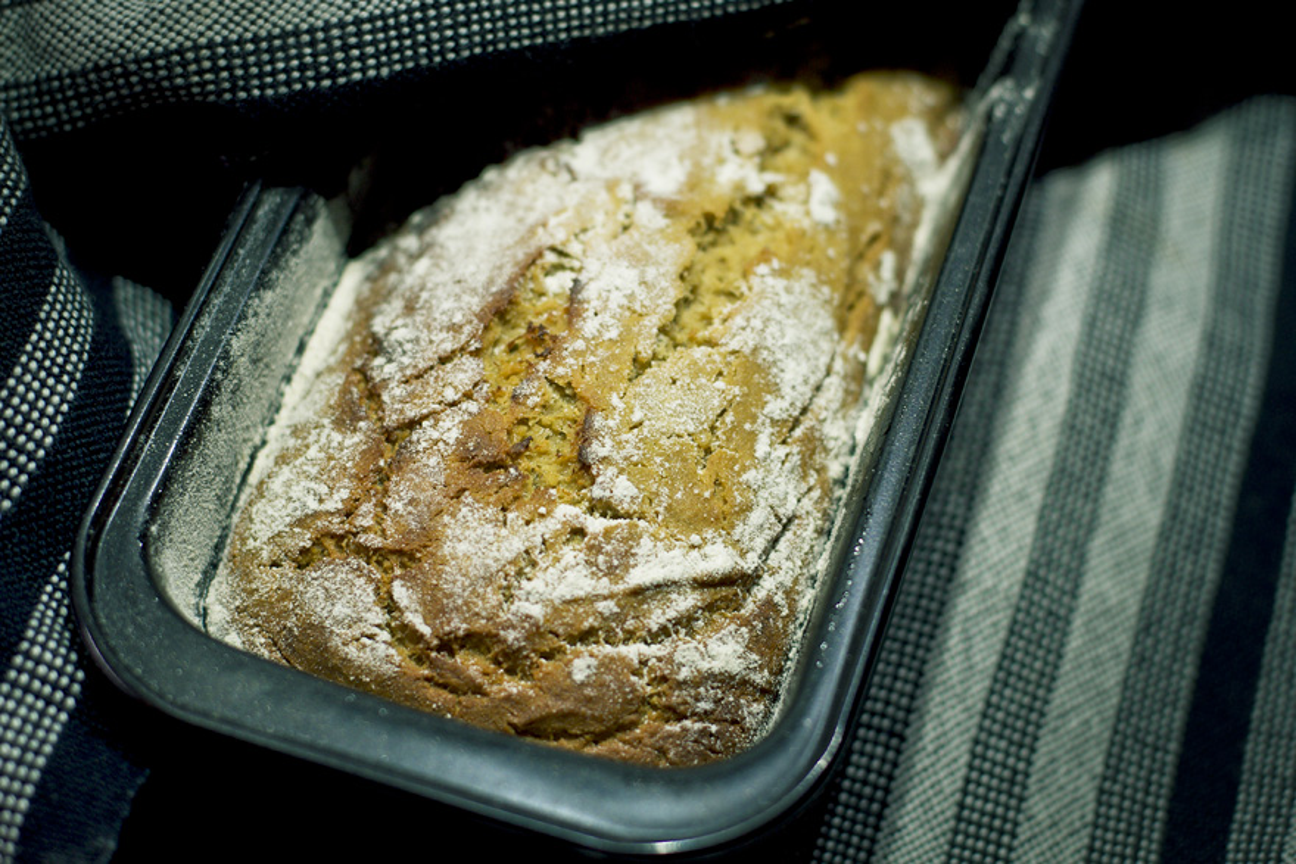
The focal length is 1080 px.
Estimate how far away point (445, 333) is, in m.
0.223
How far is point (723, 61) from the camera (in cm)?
25.7
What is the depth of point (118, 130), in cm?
23.2
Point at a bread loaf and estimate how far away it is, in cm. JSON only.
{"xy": [598, 421], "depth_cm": 21.2}
